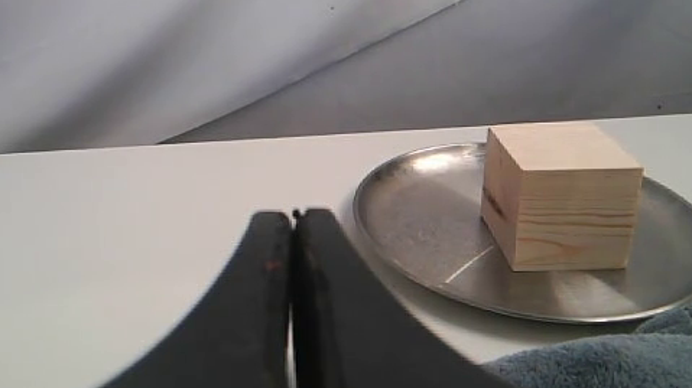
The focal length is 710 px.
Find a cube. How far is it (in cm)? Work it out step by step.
Pixel: (562, 196)
Opposite edges: (483, 197), (640, 197)
Span in pixels = 640 - 483 = 157 px
True span ≈ 8.8 cm
Distance from the camera = focal length * true span / span in pixels = 710 * 8.8 / 157 = 39.8 cm
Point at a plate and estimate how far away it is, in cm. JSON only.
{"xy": [403, 208], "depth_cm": 46.3}
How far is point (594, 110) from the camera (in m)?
0.79
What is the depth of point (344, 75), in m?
0.74
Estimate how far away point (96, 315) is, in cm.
37.5
